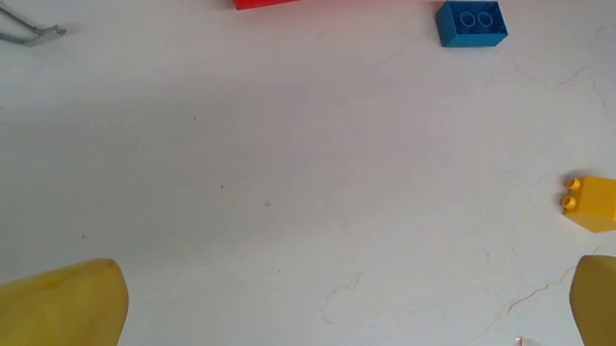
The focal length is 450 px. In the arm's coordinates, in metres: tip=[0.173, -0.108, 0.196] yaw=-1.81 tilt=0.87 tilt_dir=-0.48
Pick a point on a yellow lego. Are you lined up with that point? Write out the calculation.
Yellow lego: pixel (600, 203)
Spot straight below the gripper: (259, 292)
Error right in the image ≈ 0.236 m
Error up in the image ≈ 0.058 m
Image right, in the arm's axes = (cos(yaw), sin(yaw)) = (cos(-1.81), sin(-1.81)) = (-0.237, -0.972)
Image up, in the arm's axes = (-sin(yaw), cos(yaw)) = (0.972, -0.237)
Move = error right * image right + error up * image up = 0.236 * (-0.237, -0.972) + 0.058 * (0.972, -0.237) = (0.000, -0.243) m
Target = tip + move = (0.173, -0.108) + (0.000, -0.243) = (0.173, -0.351) m
Length of the move = sqrt(0.000^2 + (-0.243)^2) = 0.243 m
Lined up (within 0.02 m)? 0.243 >= 0.02, so no
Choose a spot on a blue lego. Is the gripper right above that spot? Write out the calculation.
Blue lego: pixel (466, 24)
Spot straight below the gripper: (259, 292)
Error right in the image ≈ 0.148 m
Error up in the image ≈ 0.197 m
Image right, in the arm's axes = (cos(yaw), sin(yaw)) = (cos(-1.81), sin(-1.81)) = (-0.237, -0.972)
Image up, in the arm's axes = (-sin(yaw), cos(yaw)) = (0.972, -0.237)
Move = error right * image right + error up * image up = 0.148 * (-0.237, -0.972) + 0.197 * (0.972, -0.237) = (0.156, -0.191) m
Target = tip + move = (0.173, -0.108) + (0.156, -0.191) = (0.329, -0.299) m
Length of the move = sqrt(0.156^2 + (-0.191)^2) = 0.247 m
Lined up (within 0.02 m)? 0.247 >= 0.02, so no
